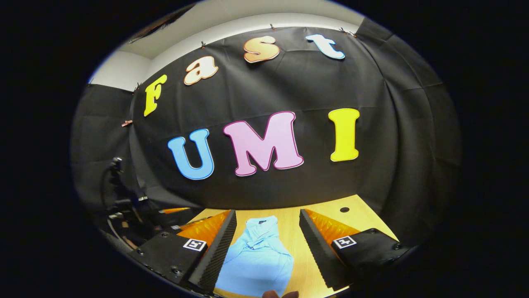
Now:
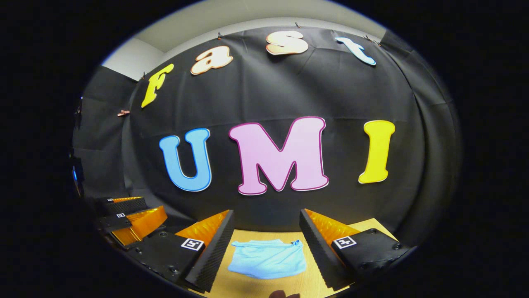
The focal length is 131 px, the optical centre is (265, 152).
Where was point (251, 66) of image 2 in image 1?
[233, 73]
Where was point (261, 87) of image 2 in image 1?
[243, 92]
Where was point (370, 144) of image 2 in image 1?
[336, 128]
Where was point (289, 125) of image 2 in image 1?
[267, 120]
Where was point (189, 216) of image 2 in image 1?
[198, 203]
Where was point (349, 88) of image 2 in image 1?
[315, 84]
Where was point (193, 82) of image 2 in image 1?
[188, 91]
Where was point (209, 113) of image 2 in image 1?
[206, 116]
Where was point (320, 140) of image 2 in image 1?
[292, 128]
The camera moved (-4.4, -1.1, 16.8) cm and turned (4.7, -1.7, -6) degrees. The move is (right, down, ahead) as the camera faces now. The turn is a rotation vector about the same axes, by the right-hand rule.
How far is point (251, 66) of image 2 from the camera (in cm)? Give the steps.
In image 1: (233, 73)
Lens distortion: too large to triangulate
Depth by eye ≈ 47.4 cm
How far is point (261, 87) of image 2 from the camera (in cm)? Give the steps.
In image 1: (243, 92)
Lens distortion: too large to triangulate
Depth by eye ≈ 47.5 cm
